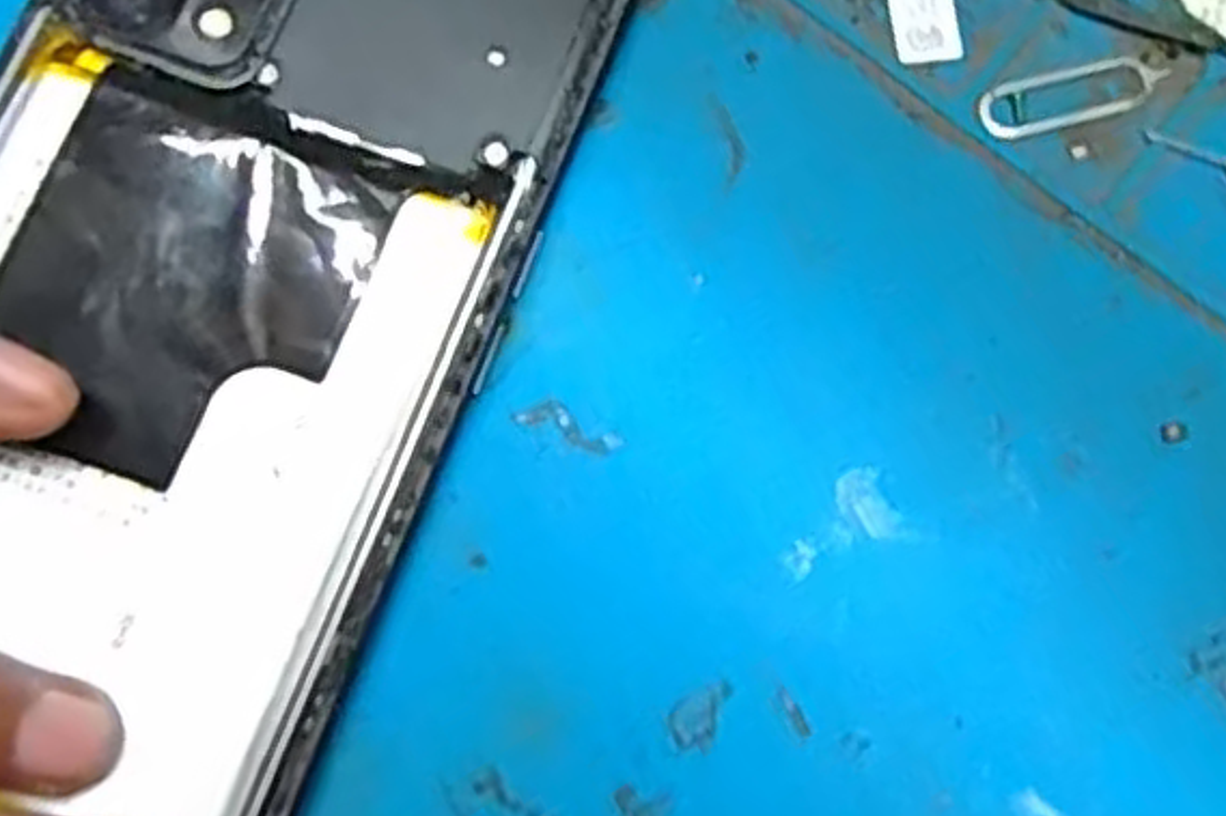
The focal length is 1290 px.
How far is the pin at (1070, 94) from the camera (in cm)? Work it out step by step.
Edge pixels: (977, 118), (1165, 74)
Real size ≈ 2.6 cm
Size in pixels = sqrt((1165 - 977)^2 + (118 - 74)^2) = 193 px
Distance = focal length * real size / size in pixels = 1290 * 2.6 / 193 = 17.4 cm
